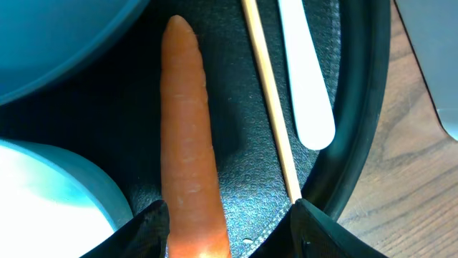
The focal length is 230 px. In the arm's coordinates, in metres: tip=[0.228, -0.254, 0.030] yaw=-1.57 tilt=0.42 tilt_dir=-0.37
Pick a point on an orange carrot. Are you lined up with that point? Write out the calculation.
Orange carrot: pixel (187, 115)
Going straight down, the gripper lands at: (219, 185)
Offset right in the picture ≈ -0.017 m
Offset up in the picture ≈ 0.040 m
Picture right, in the arm's axes = (cos(yaw), sin(yaw)) = (cos(-1.57), sin(-1.57)) = (0.001, -1.000)
Picture up, in the arm's axes = (-sin(yaw), cos(yaw)) = (1.000, 0.001)
Move = offset right × picture right + offset up × picture up = -0.017 × (0.001, -1.000) + 0.040 × (1.000, 0.001) = (0.040, 0.017) m
New position = tip + move = (0.228, -0.254) + (0.040, 0.017) = (0.268, -0.237) m
Distance to move = √(0.040² + 0.017²) = 0.043 m
Lined up (within 0.02 m)? 0.043 ≥ 0.02, so no
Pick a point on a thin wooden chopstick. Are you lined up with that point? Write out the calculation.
Thin wooden chopstick: pixel (293, 187)
Going straight down, the gripper lands at: (219, 185)
Offset right in the picture ≈ 0.042 m
Offset up in the picture ≈ -0.001 m
Picture right, in the arm's axes = (cos(yaw), sin(yaw)) = (cos(-1.57), sin(-1.57)) = (0.001, -1.000)
Picture up, in the arm's axes = (-sin(yaw), cos(yaw)) = (1.000, 0.001)
Move = offset right × picture right + offset up × picture up = 0.042 × (0.001, -1.000) + (-0.001) × (1.000, 0.001) = (-0.001, -0.042) m
New position = tip + move = (0.228, -0.254) + (-0.001, -0.042) = (0.227, -0.296) m
Distance to move = √((-0.001)² + (-0.042)²) = 0.042 m
Lined up (within 0.02 m)? 0.042 ≥ 0.02, so no
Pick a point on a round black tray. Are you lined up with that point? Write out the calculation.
Round black tray: pixel (93, 117)
Going straight down, the gripper lands at: (219, 185)
Offset right in the picture ≈ -0.064 m
Offset up in the picture ≈ 0.038 m
Picture right, in the arm's axes = (cos(yaw), sin(yaw)) = (cos(-1.57), sin(-1.57)) = (0.001, -1.000)
Picture up, in the arm's axes = (-sin(yaw), cos(yaw)) = (1.000, 0.001)
Move = offset right × picture right + offset up × picture up = -0.064 × (0.001, -1.000) + 0.038 × (1.000, 0.001) = (0.038, 0.064) m
New position = tip + move = (0.228, -0.254) + (0.038, 0.064) = (0.266, -0.190) m
Distance to move = √(0.038² + 0.064²) = 0.074 m
Lined up (within 0.02 m)? 0.074 ≥ 0.02, so no
